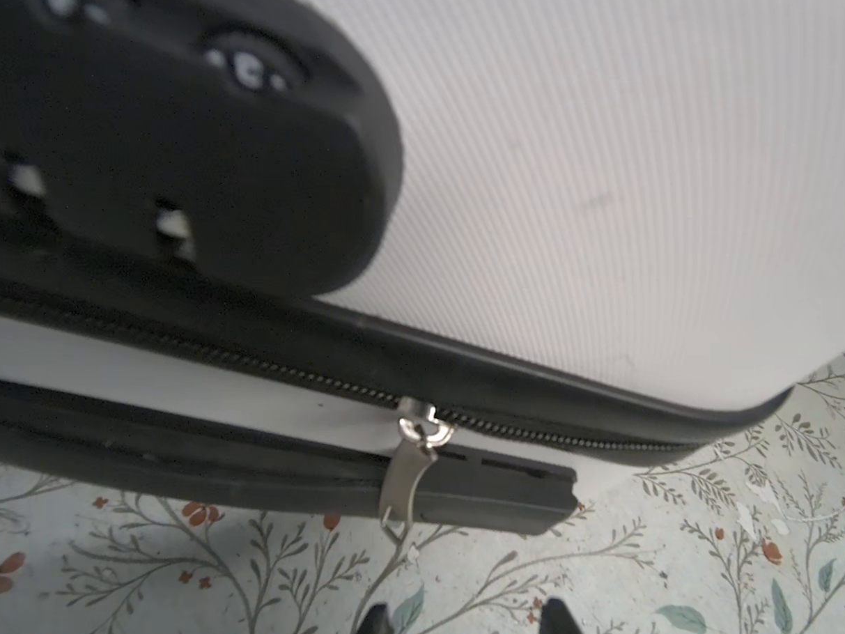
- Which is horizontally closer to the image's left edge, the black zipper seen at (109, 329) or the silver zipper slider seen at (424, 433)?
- the black zipper
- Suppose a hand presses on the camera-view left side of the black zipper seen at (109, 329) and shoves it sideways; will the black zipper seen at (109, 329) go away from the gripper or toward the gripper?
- toward the gripper
